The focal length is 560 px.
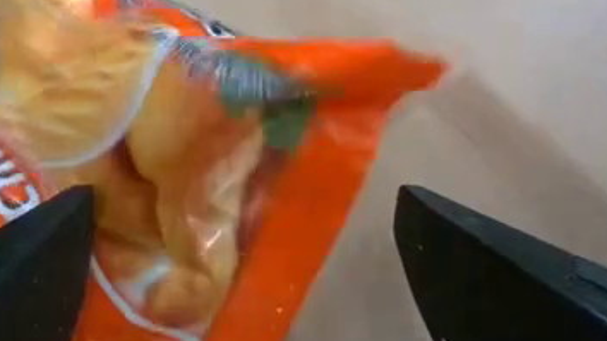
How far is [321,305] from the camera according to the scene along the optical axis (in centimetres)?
12.3

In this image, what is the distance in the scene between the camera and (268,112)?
109mm

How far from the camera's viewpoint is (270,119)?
0.110 metres

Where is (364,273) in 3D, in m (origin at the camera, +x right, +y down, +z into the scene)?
(0.012, 0.021, 0.124)

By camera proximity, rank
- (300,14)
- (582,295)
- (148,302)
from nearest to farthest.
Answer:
(582,295)
(148,302)
(300,14)

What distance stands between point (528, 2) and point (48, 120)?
11.4cm

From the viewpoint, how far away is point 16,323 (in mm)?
69

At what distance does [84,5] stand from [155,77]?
0.037 meters

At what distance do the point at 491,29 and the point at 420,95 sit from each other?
0.023 m

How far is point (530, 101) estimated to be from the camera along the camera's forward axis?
0.129m

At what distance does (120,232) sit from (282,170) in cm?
3.6

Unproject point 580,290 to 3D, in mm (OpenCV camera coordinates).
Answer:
(32, 14, 73)

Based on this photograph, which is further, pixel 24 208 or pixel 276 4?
pixel 276 4

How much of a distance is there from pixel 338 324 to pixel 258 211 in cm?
2.9

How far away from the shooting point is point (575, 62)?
0.427 ft

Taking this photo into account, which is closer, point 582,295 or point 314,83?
point 582,295

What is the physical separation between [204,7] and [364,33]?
0.170 feet

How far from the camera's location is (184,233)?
4.41 inches

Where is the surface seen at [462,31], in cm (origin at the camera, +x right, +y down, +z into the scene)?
(3.7, -3.4, 14.0)

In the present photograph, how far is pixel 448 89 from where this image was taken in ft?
0.443

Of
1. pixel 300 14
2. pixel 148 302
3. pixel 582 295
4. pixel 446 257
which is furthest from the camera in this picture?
pixel 300 14

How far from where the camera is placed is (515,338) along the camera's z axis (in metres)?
0.081
